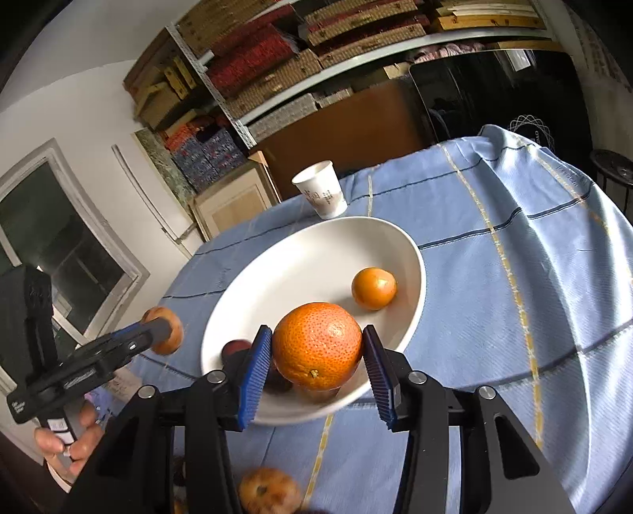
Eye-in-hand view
Q: depth from camera for pixel column 154, row 321
I need it in cm.
A: 15.8
Q: i need the depth for pixel column 458, row 100
I need it in cm.
A: 76.0
Q: Checking: how far is pixel column 283, row 422 from my camera right now? I need it in cm.
A: 14.4
Q: Camera-to-pixel column 505, row 264 range? I need it in cm.
A: 17.8
Q: Give me the depth of pixel column 122, row 300. I need it in cm.
A: 105.4
Q: does the camera sit more than 11 cm from pixel column 367, row 309
True or false?
A: true
Q: what's the real distance pixel column 458, row 100 to pixel column 330, row 92
I need it in cm.
A: 63.5
Q: How far does the camera sit from pixel column 330, row 92? I need it in cm.
A: 100.2
